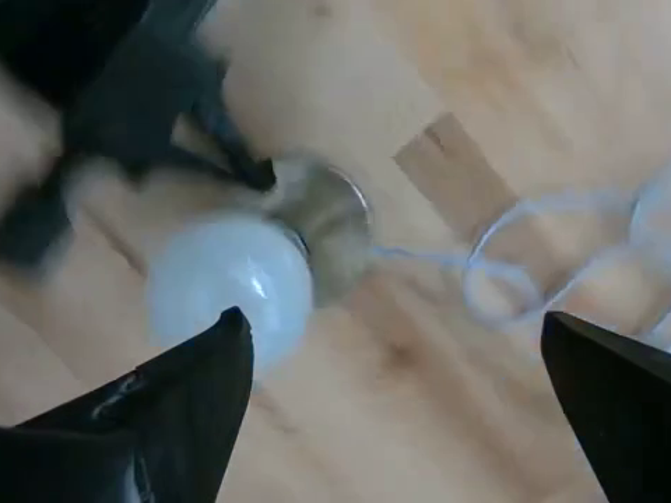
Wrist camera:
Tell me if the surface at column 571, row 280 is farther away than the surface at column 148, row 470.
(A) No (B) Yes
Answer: (B)
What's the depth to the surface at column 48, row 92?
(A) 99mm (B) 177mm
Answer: (B)
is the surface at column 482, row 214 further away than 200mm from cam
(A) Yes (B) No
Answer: (A)
